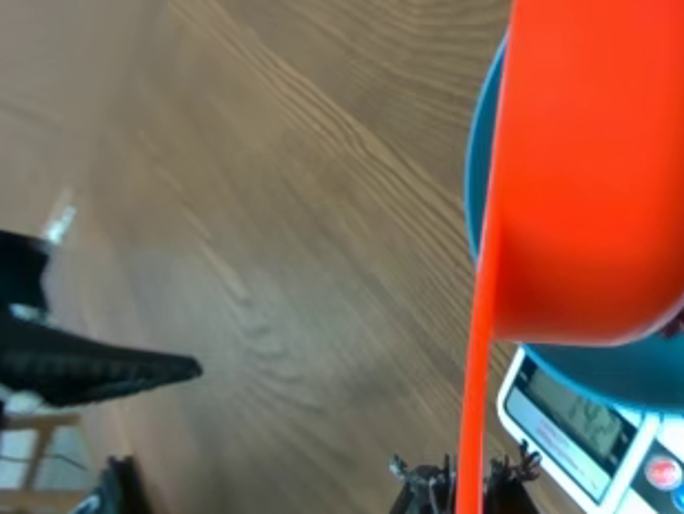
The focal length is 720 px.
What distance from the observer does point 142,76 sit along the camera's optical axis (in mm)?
887

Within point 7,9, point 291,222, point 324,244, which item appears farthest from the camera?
point 7,9

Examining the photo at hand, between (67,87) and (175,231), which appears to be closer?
(175,231)

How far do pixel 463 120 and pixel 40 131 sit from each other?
0.671 m

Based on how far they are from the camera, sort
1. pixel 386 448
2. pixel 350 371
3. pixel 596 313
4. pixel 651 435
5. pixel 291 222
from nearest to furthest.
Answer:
1. pixel 596 313
2. pixel 651 435
3. pixel 386 448
4. pixel 350 371
5. pixel 291 222

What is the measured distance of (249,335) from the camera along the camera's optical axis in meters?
0.563

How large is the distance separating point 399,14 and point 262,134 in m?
0.174

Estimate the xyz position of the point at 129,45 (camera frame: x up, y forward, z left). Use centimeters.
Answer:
(25.4, 91.5, 24.8)

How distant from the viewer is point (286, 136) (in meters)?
0.584

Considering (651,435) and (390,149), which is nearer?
(651,435)

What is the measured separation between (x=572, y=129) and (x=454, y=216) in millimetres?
316

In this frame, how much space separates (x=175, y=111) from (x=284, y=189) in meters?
0.266

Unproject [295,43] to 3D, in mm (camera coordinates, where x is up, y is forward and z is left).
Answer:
(177, 608, 36)

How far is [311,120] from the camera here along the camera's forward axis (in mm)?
560

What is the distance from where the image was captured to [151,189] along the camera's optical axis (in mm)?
781

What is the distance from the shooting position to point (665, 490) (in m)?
0.256

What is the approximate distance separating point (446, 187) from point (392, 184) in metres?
0.051

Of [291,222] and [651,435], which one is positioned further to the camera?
[291,222]

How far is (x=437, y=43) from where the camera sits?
45.6 cm

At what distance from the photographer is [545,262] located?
100mm

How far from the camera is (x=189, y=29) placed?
806 millimetres

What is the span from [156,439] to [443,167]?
1.227ft

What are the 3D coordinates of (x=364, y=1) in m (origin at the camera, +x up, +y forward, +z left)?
(0.191, 0.538, -0.018)
